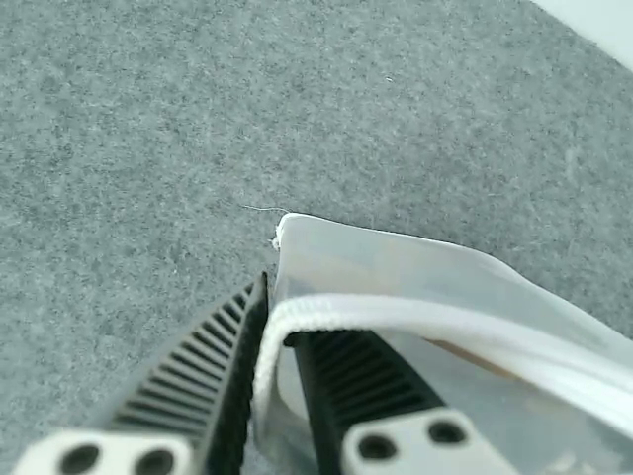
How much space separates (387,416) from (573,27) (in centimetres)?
42.9

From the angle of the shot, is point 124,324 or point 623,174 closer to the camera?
point 124,324

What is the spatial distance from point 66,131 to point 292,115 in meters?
0.15

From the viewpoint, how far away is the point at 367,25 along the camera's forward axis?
14.18 inches

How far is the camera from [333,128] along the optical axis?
13.23 inches

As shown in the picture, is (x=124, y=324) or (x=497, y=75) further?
(x=497, y=75)

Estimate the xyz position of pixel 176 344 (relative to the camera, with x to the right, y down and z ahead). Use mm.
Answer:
(-32, 23, 102)

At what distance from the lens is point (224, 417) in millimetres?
86

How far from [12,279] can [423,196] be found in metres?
0.28

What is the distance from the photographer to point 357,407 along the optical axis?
3.41 inches

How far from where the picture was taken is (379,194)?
33.0 centimetres

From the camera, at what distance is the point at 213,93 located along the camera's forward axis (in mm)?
327

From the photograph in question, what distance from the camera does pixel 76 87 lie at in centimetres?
31.1

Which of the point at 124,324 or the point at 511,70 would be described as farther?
the point at 511,70

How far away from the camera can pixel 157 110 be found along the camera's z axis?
31.8 centimetres

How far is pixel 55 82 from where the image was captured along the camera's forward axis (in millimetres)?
309

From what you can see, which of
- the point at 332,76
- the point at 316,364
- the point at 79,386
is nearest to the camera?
the point at 316,364

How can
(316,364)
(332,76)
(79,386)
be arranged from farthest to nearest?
(332,76) → (79,386) → (316,364)

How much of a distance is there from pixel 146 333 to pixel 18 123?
166 mm

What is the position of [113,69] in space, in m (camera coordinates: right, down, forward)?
(-0.145, -0.123, 0.319)

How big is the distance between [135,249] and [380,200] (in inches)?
6.82

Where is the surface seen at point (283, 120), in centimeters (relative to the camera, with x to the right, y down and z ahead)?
(-2.5, -9.1, 33.1)

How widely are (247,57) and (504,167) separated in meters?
0.21
